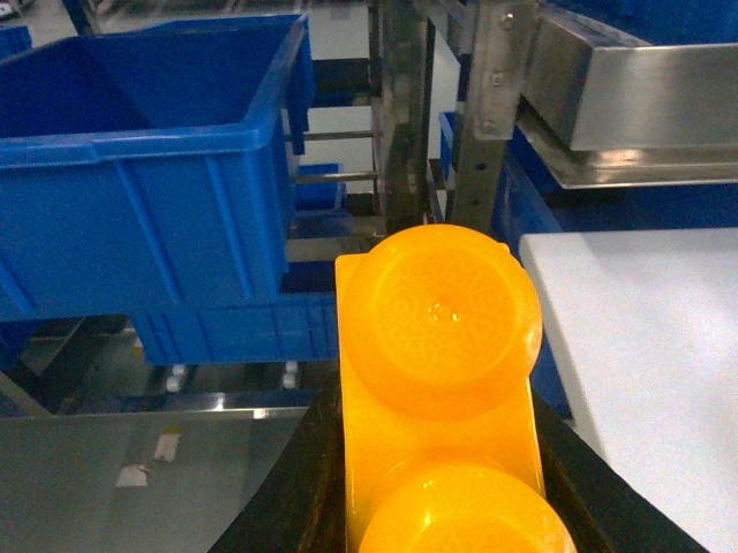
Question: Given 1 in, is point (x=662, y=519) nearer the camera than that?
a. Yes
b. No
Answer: b

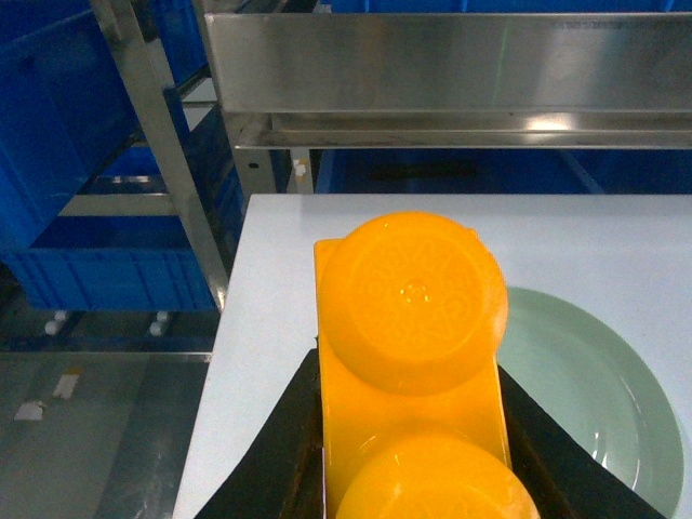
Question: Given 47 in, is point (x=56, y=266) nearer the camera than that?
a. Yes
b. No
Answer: a

